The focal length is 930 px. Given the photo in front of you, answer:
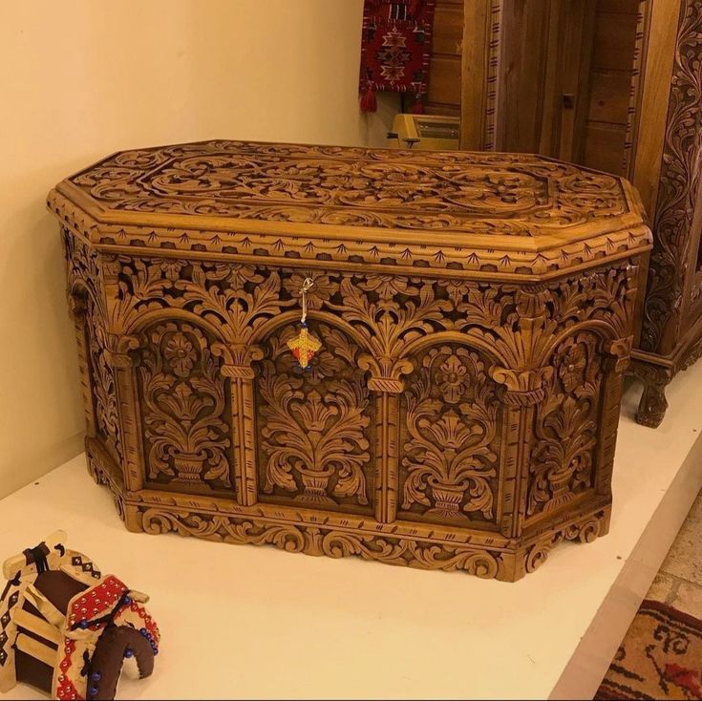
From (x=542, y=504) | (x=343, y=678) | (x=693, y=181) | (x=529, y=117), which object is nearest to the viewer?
(x=343, y=678)

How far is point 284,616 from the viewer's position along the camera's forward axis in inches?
48.0

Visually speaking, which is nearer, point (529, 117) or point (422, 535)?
point (422, 535)

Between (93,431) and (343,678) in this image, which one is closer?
(343,678)

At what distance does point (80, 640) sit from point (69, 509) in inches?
15.3

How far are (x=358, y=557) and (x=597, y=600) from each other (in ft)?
1.09

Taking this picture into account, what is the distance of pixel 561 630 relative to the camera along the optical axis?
47.0 inches

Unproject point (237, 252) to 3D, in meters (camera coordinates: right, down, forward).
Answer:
(-0.14, -0.12, 1.18)

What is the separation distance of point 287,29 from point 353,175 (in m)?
0.62

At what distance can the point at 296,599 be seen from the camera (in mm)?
1251

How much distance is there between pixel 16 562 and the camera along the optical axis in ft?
3.78

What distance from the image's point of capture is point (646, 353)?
1.66 meters

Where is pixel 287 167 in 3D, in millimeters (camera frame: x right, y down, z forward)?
(-100, -285, 1457)

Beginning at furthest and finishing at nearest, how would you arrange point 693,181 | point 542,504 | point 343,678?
point 693,181
point 542,504
point 343,678

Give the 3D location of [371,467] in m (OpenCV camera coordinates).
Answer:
(0.03, 0.16, 1.29)

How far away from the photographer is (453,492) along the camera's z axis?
4.19 ft

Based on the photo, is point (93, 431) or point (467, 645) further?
point (93, 431)

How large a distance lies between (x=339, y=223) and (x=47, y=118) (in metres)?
0.56

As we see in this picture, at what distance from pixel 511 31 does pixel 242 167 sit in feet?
2.07

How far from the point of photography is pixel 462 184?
1.38 metres

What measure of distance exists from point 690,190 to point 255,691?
41.8 inches

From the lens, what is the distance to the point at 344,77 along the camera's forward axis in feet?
6.84

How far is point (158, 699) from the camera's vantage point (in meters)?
1.09
